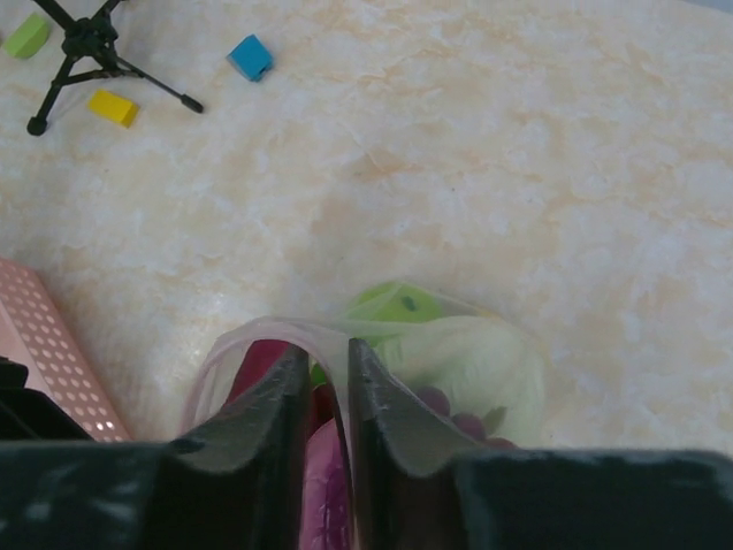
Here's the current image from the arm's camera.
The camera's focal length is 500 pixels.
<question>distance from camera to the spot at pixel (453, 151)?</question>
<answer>45.0 cm.</answer>
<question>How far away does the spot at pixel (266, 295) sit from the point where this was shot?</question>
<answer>44.2 cm.</answer>
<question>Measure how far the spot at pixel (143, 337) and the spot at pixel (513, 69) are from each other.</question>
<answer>42.0 cm.</answer>
